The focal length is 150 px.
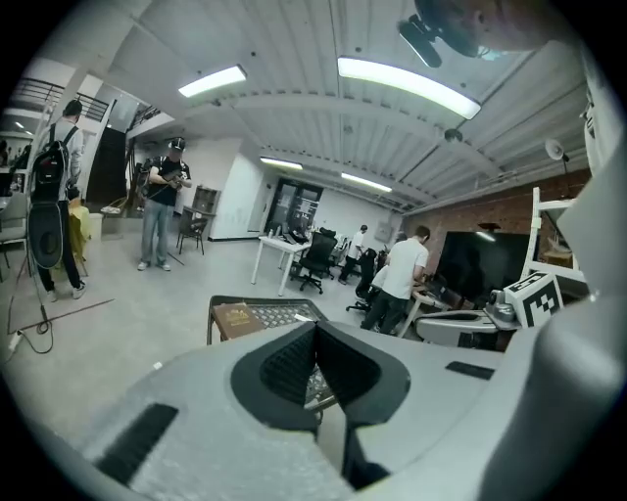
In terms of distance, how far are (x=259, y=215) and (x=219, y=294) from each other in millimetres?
3942

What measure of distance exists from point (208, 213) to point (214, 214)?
167mm

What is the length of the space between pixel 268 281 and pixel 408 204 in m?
4.476

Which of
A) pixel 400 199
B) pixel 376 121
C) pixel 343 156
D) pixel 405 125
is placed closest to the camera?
pixel 405 125

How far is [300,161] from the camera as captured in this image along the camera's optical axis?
355.2 centimetres

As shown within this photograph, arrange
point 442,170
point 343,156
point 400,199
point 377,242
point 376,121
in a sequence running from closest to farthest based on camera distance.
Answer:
1. point 376,121
2. point 442,170
3. point 343,156
4. point 400,199
5. point 377,242

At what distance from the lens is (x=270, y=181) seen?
4988mm

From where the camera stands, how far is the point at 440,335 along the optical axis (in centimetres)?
13.3

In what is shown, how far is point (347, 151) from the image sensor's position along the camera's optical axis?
9.000ft

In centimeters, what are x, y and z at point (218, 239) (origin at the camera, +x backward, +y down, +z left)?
(-358.9, -29.5, 255.5)

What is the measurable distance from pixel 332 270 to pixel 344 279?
2.547 ft

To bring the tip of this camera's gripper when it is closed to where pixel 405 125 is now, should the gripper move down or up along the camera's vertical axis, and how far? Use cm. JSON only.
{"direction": "up", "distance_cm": 157.9}

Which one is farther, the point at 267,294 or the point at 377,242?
the point at 377,242

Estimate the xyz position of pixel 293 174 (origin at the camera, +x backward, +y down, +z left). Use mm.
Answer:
(-4749, -2609, 704)

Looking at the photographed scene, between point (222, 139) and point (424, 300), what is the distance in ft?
18.293

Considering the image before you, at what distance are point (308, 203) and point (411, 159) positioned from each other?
131.10 inches

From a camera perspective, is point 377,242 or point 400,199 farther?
point 377,242

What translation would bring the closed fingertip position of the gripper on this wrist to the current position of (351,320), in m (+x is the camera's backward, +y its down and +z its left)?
(-1.995, 1.026, -0.562)

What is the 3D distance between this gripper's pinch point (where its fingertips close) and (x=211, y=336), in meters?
0.570

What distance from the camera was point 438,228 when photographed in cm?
258.8

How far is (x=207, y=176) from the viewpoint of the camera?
3.215 metres

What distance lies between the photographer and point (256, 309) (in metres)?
0.711

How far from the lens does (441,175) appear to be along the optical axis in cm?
215.4

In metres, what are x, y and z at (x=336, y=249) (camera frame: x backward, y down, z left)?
(-3.634, -0.028, -0.560)

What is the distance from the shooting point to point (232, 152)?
3.086m

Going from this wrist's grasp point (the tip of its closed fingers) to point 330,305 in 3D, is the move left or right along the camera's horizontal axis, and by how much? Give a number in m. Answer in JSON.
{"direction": "right", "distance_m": 0.270}

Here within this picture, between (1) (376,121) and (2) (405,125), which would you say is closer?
(2) (405,125)
